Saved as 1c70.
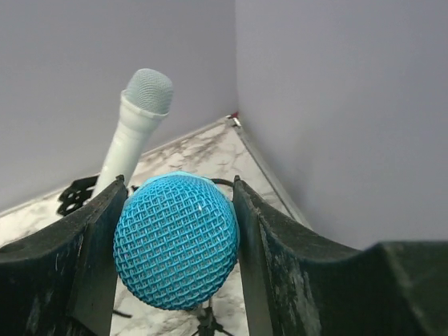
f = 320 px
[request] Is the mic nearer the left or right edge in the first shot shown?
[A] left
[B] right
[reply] A
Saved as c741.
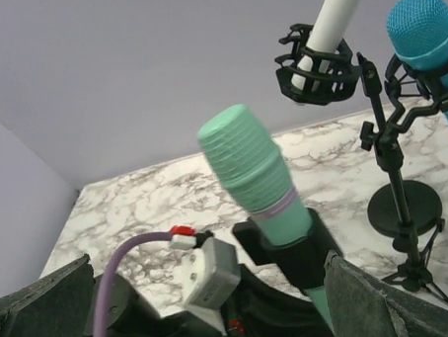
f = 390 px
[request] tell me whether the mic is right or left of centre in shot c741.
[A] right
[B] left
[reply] A
